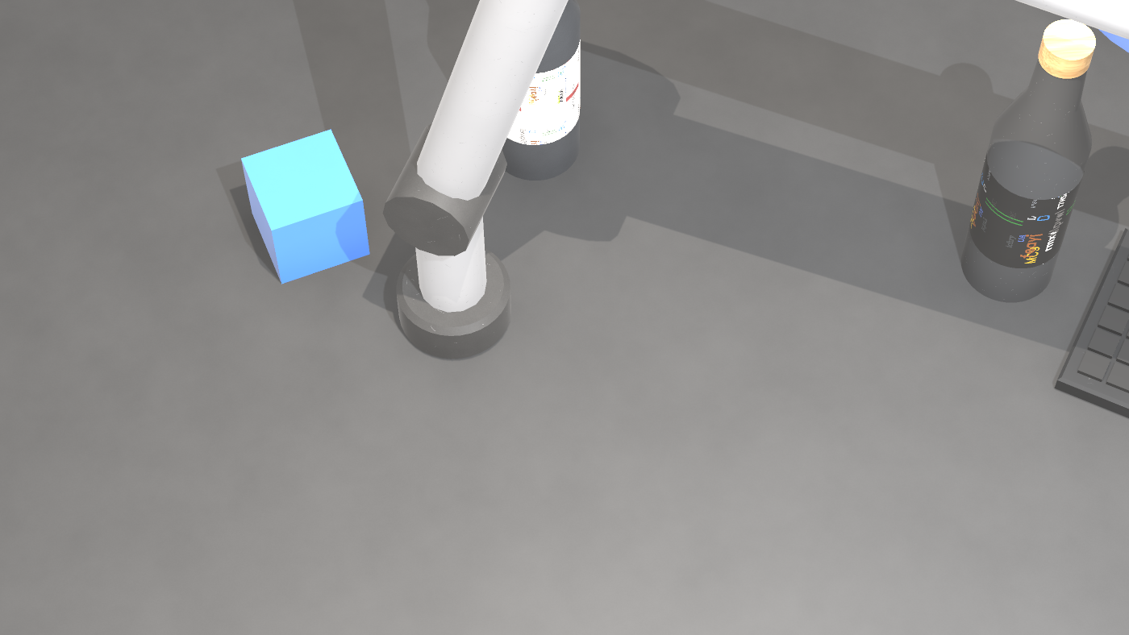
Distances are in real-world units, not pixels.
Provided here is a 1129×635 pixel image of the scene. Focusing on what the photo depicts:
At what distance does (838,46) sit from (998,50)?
0.112 meters

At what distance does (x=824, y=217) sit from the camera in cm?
155.7

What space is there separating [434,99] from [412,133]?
0.106 ft

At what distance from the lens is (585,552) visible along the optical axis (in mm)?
1424

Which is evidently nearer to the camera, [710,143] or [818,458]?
[818,458]

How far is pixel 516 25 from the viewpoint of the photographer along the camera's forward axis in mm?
1209

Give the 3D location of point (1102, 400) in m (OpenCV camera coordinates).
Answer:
(0.338, 0.052, 1.469)

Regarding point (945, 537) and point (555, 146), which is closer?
point (945, 537)

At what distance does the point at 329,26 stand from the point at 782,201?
1.134ft

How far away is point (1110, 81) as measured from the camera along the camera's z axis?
1.618 m

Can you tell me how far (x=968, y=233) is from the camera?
1.507 metres

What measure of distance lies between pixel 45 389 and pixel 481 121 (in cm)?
37.8

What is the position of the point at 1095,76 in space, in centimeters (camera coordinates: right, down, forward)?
(36.7, -16.7, 162.0)

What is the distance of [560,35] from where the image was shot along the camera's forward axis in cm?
145.9

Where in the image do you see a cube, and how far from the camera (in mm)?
(306, 205), 1489 mm

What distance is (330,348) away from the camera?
1503 millimetres

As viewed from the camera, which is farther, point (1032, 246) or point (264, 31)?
point (264, 31)

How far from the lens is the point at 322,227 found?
4.914ft
